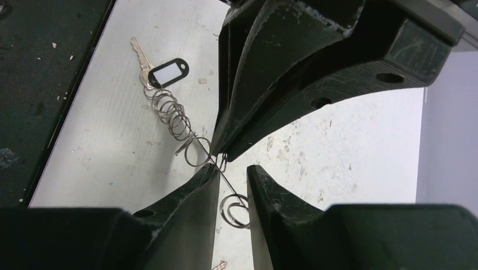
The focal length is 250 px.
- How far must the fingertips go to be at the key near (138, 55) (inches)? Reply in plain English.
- The separation between the fingertips and the key near (138, 55) measures 6.5in.
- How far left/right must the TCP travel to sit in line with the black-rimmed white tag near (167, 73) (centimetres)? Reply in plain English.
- The left/right gap between the gripper fingers and the black-rimmed white tag near (167, 73) measures 7.0cm to the left.
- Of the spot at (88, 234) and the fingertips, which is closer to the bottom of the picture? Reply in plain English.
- The spot at (88, 234) is nearer the bottom of the picture than the fingertips.
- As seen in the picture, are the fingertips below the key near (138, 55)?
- Yes.
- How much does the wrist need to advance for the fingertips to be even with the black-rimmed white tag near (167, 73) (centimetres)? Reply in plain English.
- The remaining forward travel before the fingers are even with the black-rimmed white tag near (167, 73) is 13.4cm.
